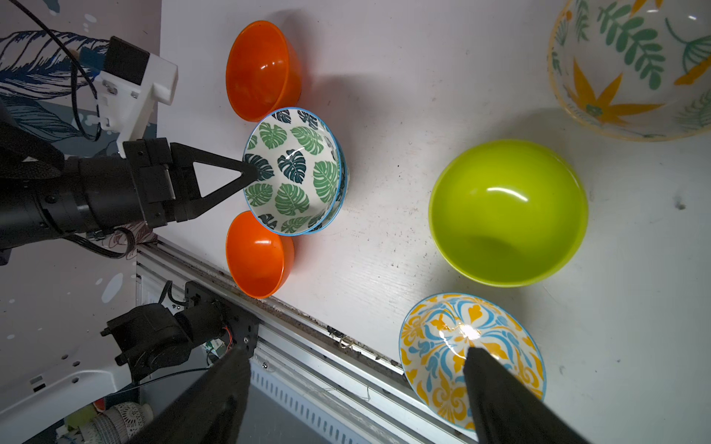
Check which of the spot at x=235, y=181 and the spot at x=200, y=425 is farther from the camera.
Farther: the spot at x=235, y=181

Is the spot at x=365, y=88 or is the spot at x=79, y=45 the farther one from the camera?
Probably the spot at x=79, y=45.

Which has more distance from the camera: the spot at x=502, y=238 or the spot at x=327, y=323?
Farther: the spot at x=327, y=323

please estimate depth for the spot at x=457, y=143
Approximately 0.262 metres.

